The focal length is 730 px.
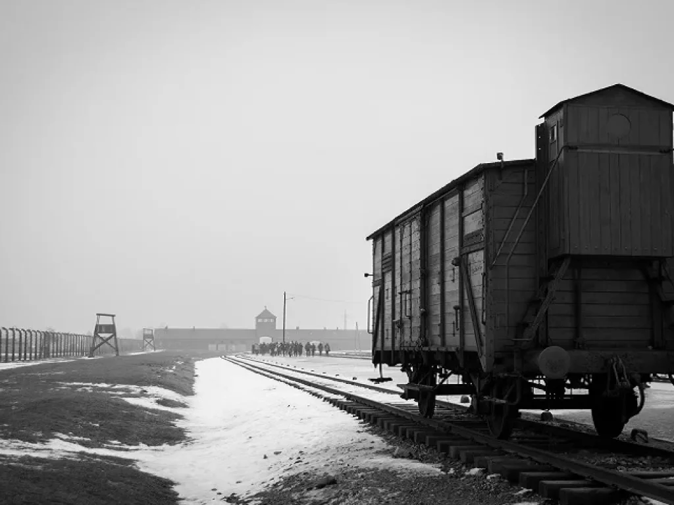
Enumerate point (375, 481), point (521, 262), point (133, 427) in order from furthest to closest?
point (133, 427), point (521, 262), point (375, 481)

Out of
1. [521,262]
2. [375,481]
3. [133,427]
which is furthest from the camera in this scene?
[133,427]

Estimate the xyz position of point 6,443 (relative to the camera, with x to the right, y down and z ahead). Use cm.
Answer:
(-526, 304, 1166)

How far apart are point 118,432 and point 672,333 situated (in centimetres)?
1054

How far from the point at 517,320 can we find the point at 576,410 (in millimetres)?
7549

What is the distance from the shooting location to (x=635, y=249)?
1009cm

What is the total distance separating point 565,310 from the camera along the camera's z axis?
10345 mm

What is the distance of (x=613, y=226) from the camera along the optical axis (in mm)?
10081

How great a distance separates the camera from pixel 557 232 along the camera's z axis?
400 inches

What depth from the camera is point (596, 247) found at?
10002mm

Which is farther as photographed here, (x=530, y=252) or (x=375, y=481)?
(x=530, y=252)

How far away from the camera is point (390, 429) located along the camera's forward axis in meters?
12.7

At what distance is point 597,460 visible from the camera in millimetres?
8954

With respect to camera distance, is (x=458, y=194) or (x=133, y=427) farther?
(x=133, y=427)

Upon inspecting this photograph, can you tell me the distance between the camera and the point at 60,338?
2313 inches

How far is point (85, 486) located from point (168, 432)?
681cm

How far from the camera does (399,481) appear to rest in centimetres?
867

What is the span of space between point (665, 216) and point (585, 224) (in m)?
1.25

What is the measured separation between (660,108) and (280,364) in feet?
139

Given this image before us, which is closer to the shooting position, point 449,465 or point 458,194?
point 449,465

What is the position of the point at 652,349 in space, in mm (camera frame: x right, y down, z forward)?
(4520, 1391, 10294)

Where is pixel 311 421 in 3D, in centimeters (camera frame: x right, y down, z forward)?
(-52, 352, 1506)

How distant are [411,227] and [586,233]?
206 inches
